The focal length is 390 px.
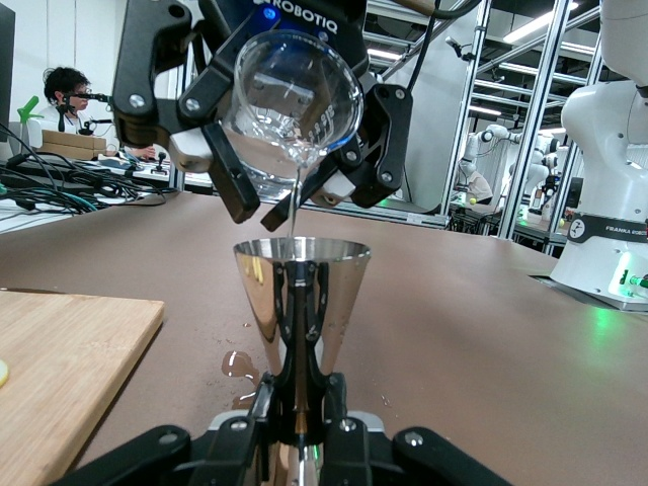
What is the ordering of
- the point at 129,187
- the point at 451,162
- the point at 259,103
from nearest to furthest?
the point at 259,103 → the point at 129,187 → the point at 451,162

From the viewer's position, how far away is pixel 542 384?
1.181ft

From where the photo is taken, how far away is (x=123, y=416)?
0.233 m

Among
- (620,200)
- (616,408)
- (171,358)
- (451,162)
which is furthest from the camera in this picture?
(451,162)

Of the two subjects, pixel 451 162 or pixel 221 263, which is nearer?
pixel 221 263

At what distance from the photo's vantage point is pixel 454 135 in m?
2.039

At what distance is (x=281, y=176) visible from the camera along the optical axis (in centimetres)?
20.3

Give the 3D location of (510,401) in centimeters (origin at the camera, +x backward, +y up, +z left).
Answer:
(-32.1, -12.7, -15.1)

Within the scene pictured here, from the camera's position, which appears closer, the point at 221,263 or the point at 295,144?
the point at 295,144

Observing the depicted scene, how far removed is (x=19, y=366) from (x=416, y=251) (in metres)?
0.812

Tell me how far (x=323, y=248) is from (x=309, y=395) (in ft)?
0.184

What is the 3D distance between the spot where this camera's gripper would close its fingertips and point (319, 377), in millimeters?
36

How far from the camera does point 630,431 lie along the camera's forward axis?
1.001 feet

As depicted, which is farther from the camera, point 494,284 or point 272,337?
point 494,284

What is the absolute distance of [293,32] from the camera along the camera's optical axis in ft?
0.636

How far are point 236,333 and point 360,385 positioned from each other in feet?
0.416

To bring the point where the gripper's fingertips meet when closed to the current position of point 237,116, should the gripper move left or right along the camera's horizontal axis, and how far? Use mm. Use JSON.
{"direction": "left", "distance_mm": 34}

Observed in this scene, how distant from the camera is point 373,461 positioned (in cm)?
10.7

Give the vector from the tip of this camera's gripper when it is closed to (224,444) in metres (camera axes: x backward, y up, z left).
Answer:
(0.057, 0.008, 0.018)

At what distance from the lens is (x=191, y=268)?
0.535 meters

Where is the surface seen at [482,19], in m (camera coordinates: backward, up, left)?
(-1.848, 1.082, -0.738)

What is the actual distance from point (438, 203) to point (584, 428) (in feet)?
6.154

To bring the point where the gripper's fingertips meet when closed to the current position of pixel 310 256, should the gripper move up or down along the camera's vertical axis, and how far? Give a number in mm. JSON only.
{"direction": "up", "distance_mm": 59}

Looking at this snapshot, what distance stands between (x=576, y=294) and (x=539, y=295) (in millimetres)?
108

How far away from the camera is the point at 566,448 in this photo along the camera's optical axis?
27.1cm

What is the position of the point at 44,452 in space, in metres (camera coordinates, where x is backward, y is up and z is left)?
(-0.178, -0.094, 0.129)

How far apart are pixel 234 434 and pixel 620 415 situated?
1.168 ft
